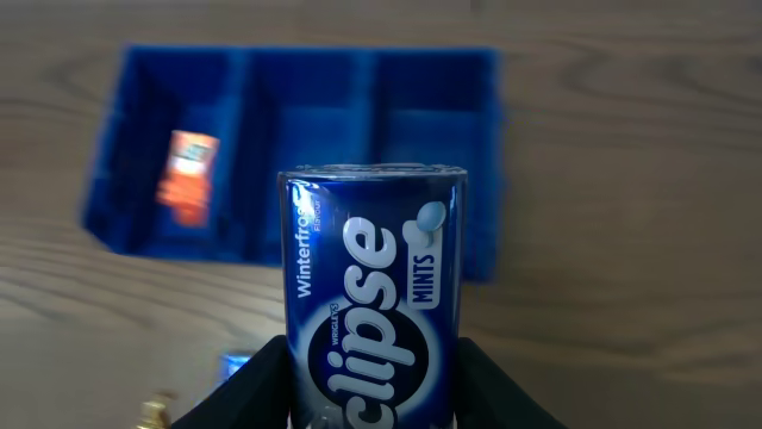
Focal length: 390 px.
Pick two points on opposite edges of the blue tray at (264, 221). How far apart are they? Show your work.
Actual size ≈ 29.6 cm
Edge pixels: (102, 138), (500, 165)
Size in pixels = √((500 − 102)² + (165 − 138)²) = 399 px
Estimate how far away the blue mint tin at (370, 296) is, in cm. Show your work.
Actual size ≈ 3.3 cm
Edge pixels: (286, 296), (458, 296)
Size in pixels = 458 − 286 = 172 px
Depth = focal length × actual size / size in pixels = 390 × 3.3 / 172 = 7.5 cm
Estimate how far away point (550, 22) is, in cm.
38.5
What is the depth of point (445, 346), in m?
0.075
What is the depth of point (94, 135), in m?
0.416
